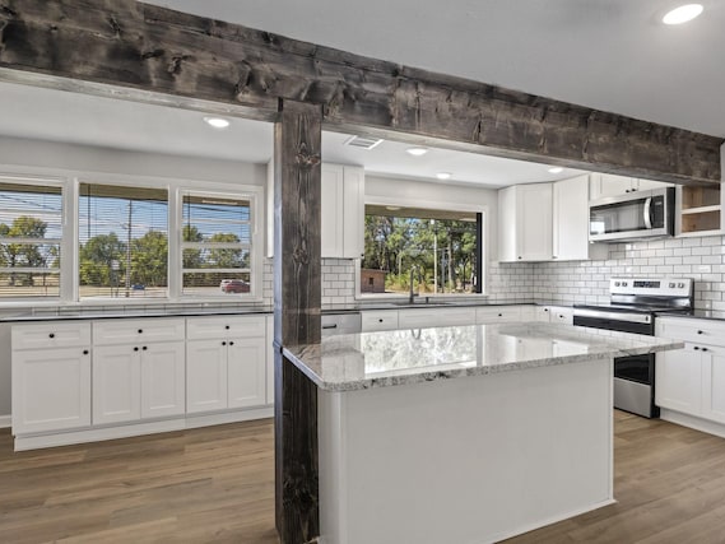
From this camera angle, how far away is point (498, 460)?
2044 mm

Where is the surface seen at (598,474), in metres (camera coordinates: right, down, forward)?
(1.26, 1.08, 2.32)

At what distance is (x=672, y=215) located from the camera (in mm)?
3909

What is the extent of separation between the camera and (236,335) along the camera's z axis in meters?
3.72

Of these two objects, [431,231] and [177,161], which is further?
[431,231]

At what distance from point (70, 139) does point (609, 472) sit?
4.49 m

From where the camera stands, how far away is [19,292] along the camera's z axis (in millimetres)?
3675

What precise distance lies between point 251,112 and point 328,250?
221 cm

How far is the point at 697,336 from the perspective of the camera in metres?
3.48

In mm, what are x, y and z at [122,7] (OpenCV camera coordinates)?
(-961, -1063, 1758)

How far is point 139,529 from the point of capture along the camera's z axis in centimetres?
218

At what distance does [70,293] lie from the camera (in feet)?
12.4

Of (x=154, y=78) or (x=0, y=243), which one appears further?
(x=0, y=243)

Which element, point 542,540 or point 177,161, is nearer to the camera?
point 542,540

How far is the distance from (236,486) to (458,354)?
1.66m

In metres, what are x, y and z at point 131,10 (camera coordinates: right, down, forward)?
(-0.93, -1.05, 1.77)

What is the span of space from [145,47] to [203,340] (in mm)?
2382

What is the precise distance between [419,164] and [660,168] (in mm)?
1978

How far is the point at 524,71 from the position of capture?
7.60ft

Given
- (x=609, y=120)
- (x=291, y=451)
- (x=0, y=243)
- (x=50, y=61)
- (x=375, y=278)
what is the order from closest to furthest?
(x=50, y=61) < (x=291, y=451) < (x=609, y=120) < (x=0, y=243) < (x=375, y=278)

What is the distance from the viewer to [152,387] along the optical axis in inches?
136

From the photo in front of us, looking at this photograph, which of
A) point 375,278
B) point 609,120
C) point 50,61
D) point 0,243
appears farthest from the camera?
point 375,278

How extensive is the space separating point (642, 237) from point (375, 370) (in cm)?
370
